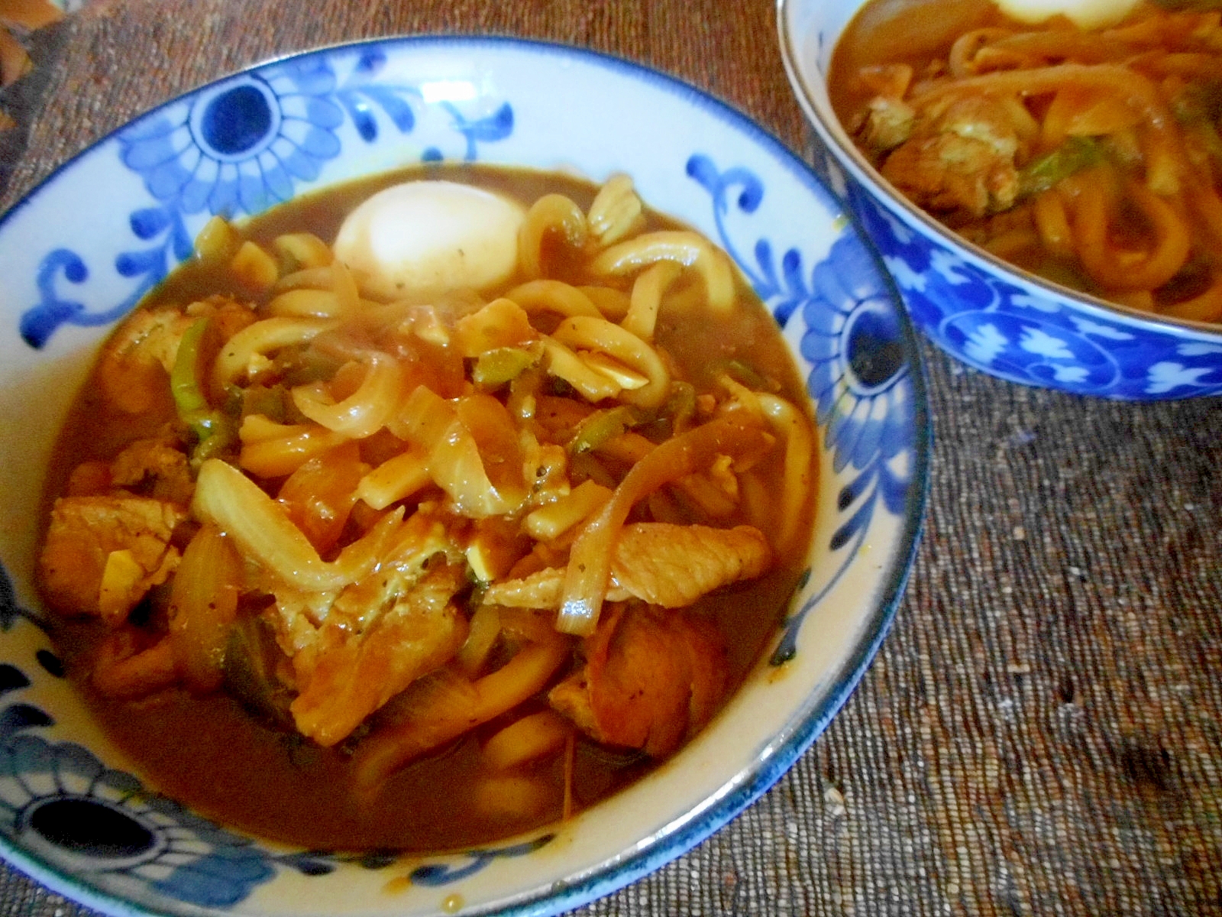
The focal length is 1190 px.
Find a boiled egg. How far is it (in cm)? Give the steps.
Position in the image: (431, 240)
Edges: (335, 244), (516, 232)
Apparent size = √((516 − 335)² + (244 − 232)²) = 181 px
True size ≈ 4.7 cm
Distance from the camera = focal length × true size ÷ apparent size = 1190 × 4.7 ÷ 181 = 30.9 cm
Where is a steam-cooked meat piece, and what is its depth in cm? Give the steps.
Position in the image: (655, 566)
Edges: (484, 596), (767, 547)
Apparent size = √((767 − 484)² + (596 − 547)²) = 287 px
True size ≈ 5.9 cm
Distance from the camera = focal length × true size ÷ apparent size = 1190 × 5.9 ÷ 287 = 24.5 cm
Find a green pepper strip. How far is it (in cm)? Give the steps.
Position in the image: (195, 396)
Edges: (186, 330), (209, 455)
Apparent size = √((209 − 186)² + (455 − 330)²) = 127 px
True size ≈ 2.9 cm
Distance from the camera = focal length × true size ÷ apparent size = 1190 × 2.9 ÷ 127 = 27.2 cm
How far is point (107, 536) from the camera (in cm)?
24.9
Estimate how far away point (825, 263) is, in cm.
25.9
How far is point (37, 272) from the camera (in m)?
0.272
